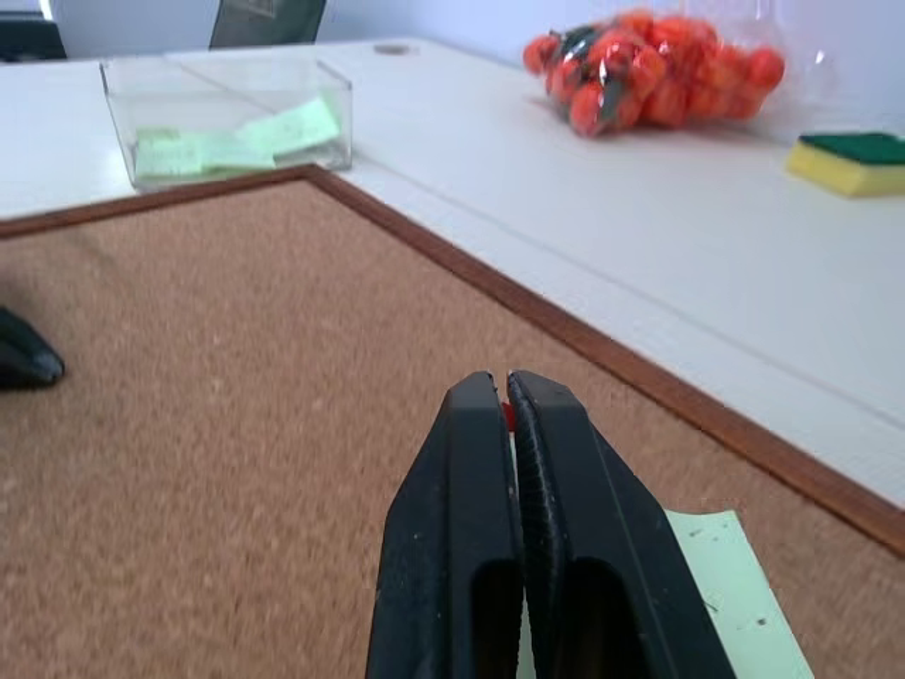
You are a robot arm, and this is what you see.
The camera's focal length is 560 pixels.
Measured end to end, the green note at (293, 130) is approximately 6.0 centimetres.
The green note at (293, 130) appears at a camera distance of 37.5 centimetres.
